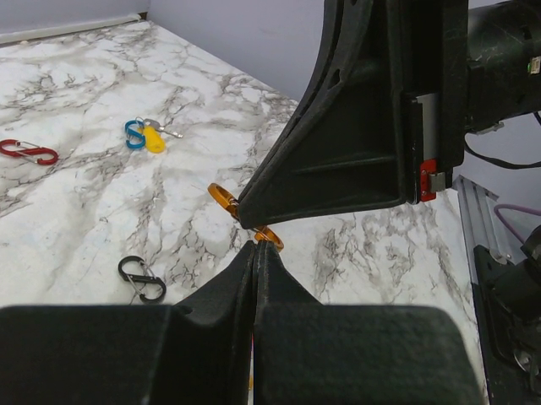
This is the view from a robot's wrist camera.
Report the point-to-point distance between the point at (x=88, y=159) and the point at (x=301, y=244). I need it in m. No need to be exact.
Answer:
approximately 0.25 m
Measure the point at (x=271, y=164) to the point at (x=277, y=110), straight line. I need it in m. No need to be exact.
Answer:
approximately 0.47 m
How far back from the lens is the point at (x=211, y=348) (m)? No need to be exact.
Answer:
approximately 0.05 m
How far off is the point at (x=271, y=164) from whoever took this picture (m)? No need to be exact.
Answer:
approximately 0.16 m
I want to know how far the point at (x=277, y=110) is from the camera. I need it in m. No need to be exact.
Answer:
approximately 0.60 m
How far into the scene is the point at (x=397, y=252), counting from the camera (m)? No need to be exact.
Answer:
approximately 0.44 m
